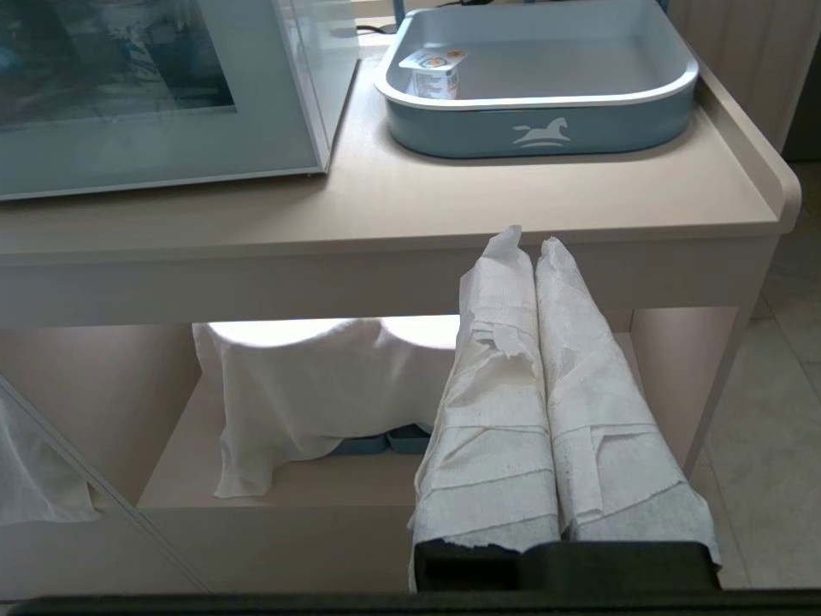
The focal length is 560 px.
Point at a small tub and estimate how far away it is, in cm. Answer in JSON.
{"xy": [578, 69], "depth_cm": 73.7}
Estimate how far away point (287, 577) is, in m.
1.033
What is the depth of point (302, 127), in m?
0.520
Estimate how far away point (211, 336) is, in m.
0.827
